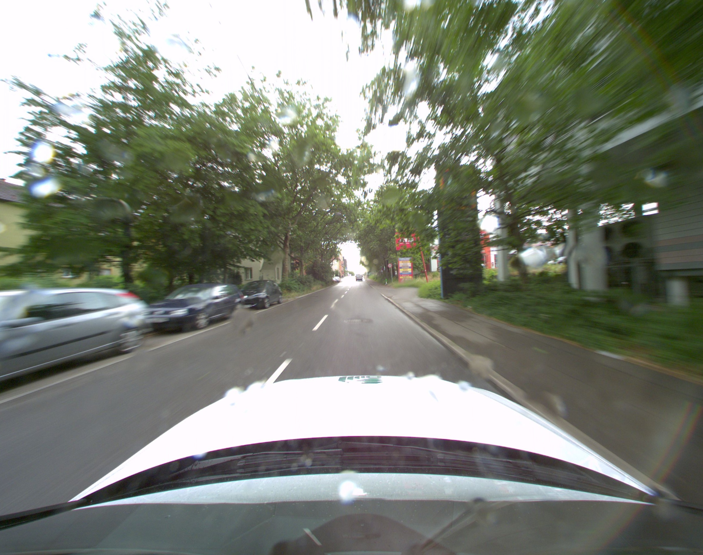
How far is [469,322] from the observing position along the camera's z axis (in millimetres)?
7667

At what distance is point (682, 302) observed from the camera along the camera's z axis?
4.38 metres

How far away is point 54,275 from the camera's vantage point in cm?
1260

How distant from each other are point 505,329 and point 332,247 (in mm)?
47869

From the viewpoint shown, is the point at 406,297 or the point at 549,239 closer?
the point at 406,297

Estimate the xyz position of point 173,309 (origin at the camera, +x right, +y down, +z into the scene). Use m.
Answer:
(-5.44, 0.98, 7.84)

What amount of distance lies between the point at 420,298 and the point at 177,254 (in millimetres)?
15619

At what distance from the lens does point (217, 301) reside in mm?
9540

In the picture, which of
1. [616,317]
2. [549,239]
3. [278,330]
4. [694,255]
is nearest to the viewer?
[616,317]

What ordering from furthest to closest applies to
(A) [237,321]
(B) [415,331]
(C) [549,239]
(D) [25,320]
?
(C) [549,239], (A) [237,321], (B) [415,331], (D) [25,320]

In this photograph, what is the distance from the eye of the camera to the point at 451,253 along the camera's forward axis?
39.0ft

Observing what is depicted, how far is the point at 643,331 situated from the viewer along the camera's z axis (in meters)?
4.41

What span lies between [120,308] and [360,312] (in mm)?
7822

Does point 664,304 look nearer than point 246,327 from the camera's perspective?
Yes

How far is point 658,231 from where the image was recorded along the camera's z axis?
1137cm

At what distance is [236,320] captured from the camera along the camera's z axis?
31.7 ft

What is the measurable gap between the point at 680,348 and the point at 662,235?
11.6 metres

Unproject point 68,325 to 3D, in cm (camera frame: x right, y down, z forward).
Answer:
(-501, 86, 458)

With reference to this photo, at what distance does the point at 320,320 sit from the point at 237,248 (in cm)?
1157

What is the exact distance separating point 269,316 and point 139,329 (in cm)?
507

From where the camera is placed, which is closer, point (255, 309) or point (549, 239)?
point (255, 309)

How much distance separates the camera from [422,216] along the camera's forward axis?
39.2 ft

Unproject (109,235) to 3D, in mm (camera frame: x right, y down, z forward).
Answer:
(-13462, -2176, 14313)
